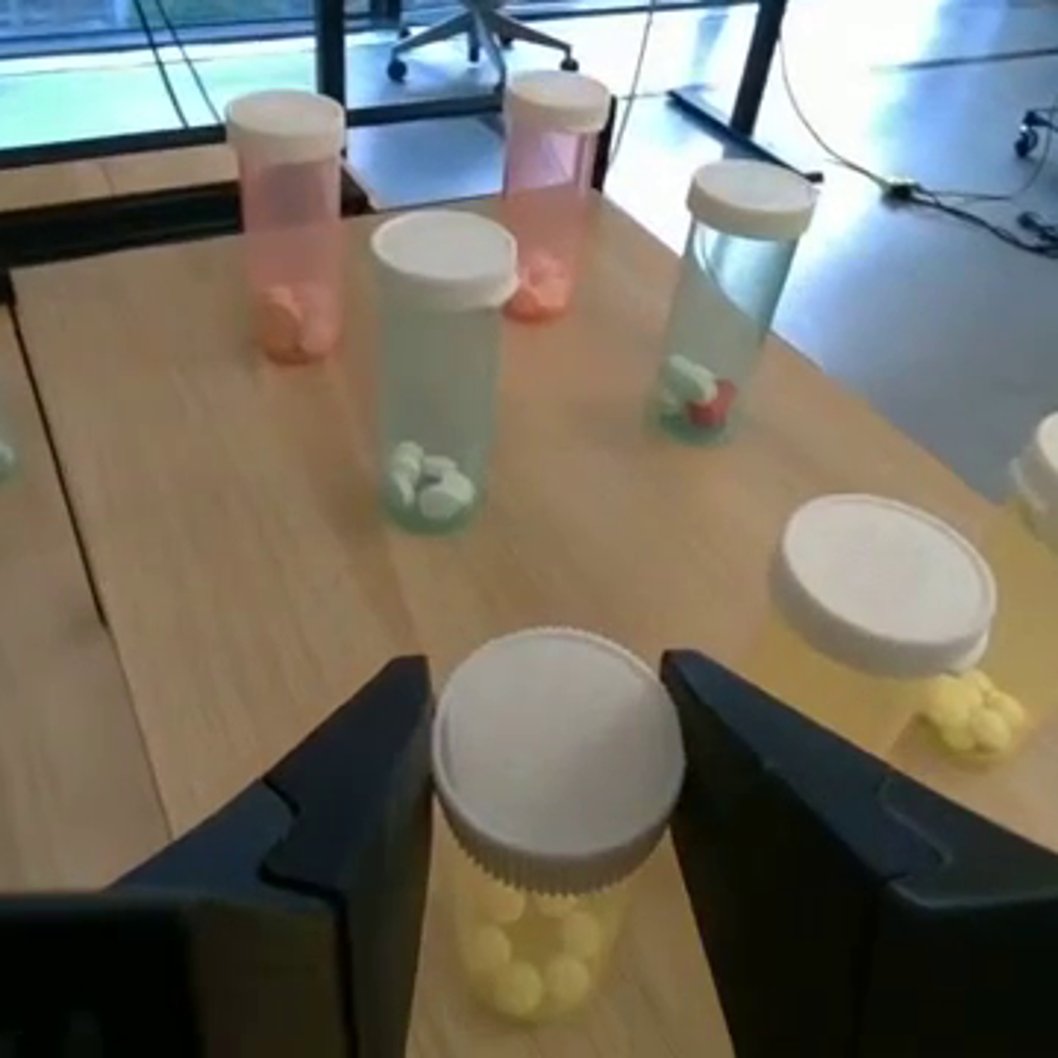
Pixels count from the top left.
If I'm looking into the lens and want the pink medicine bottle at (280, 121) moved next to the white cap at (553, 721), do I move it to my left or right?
Left.
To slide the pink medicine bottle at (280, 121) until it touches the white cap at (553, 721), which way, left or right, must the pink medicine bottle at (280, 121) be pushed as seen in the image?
Right.
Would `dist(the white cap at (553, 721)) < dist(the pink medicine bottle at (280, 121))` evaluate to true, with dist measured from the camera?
Yes.
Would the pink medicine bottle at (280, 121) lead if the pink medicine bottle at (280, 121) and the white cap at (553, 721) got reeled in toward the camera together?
No.
